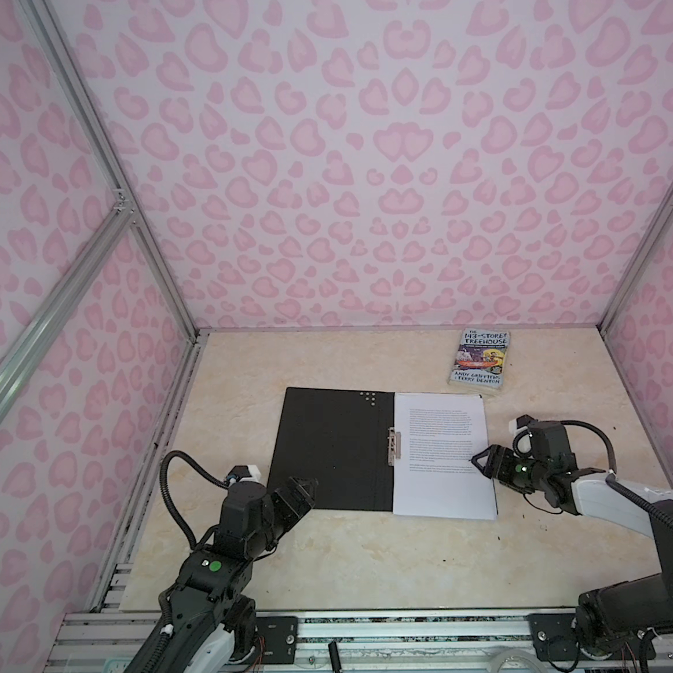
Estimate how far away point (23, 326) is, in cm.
69.4
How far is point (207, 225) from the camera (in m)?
1.016
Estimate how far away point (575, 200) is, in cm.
98.3
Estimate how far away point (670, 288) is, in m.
1.008
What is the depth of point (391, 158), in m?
0.919
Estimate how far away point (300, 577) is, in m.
0.827
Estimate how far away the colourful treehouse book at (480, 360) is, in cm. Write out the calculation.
Opposite edges: (453, 353), (507, 366)
Real span ~ 13.9 cm
Span in pixels = sqrt((507 - 453)**2 + (366 - 353)**2) = 56 px
Focal length ~ 430 px
Depth = focal length * real span / span in pixels = 430 * 13.9 / 56 = 106.7 cm
